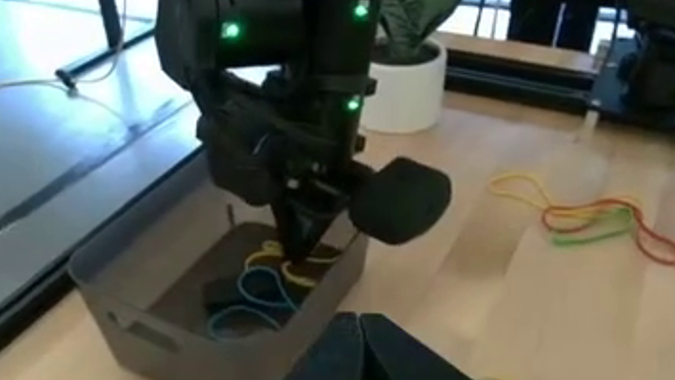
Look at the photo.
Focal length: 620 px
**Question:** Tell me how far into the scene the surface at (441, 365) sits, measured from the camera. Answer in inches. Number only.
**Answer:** 3.3

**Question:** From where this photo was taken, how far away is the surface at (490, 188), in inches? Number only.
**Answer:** 23.1

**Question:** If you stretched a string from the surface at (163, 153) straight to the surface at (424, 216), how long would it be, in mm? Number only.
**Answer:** 2066

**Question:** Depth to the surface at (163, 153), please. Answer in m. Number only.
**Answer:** 2.314

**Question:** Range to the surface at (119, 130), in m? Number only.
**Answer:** 2.468

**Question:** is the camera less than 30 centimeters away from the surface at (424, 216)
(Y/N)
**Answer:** N

